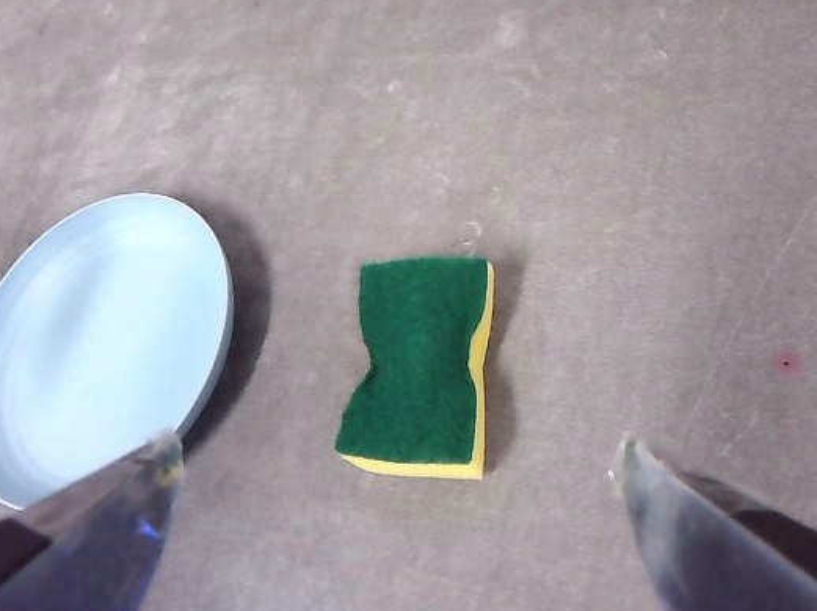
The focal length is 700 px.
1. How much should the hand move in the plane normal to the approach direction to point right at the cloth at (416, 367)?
right 0.7 cm, down 6.6 cm
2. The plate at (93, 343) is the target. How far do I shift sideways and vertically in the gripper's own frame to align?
left 19.1 cm, down 10.2 cm
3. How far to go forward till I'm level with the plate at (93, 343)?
29.0 cm
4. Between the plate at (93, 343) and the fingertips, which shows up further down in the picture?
the fingertips
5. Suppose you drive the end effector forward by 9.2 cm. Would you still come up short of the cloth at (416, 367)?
yes
